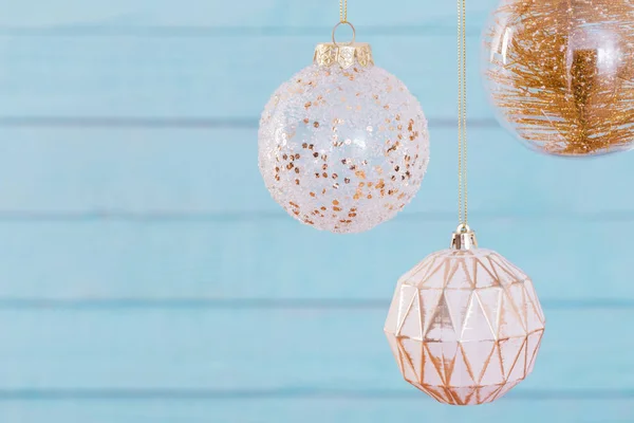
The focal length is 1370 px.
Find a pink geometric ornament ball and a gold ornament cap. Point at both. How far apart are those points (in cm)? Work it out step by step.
Pink geometric ornament ball: at (465, 326), depth ≈ 65.6 cm
Gold ornament cap: at (343, 52), depth ≈ 66.5 cm
Gap in the image plane ≈ 14.5 cm
Depth gap = 66.5 − 65.6 = 0.9 cm
Distance = √(gap in the image plane² + depth gap²) = √(14.5² + 0.9²) = 14.5 cm
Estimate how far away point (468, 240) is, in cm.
68.8
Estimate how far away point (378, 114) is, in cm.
65.2
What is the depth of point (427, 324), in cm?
66.2
